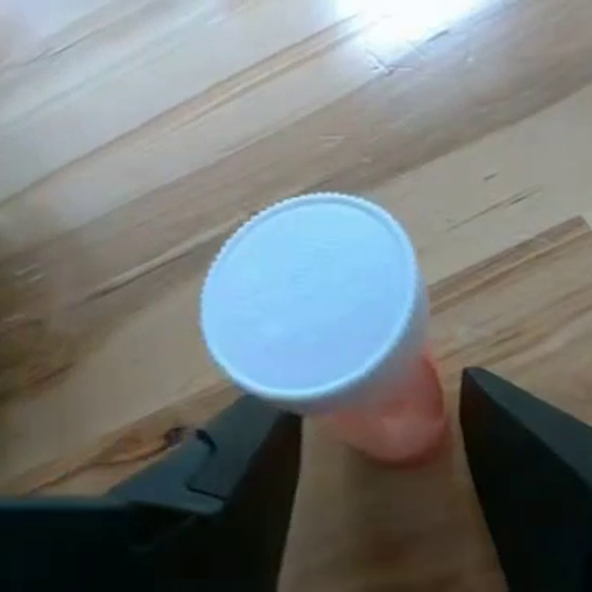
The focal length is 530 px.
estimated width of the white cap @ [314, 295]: 2.5 cm.
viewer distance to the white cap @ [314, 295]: 6.0 cm.
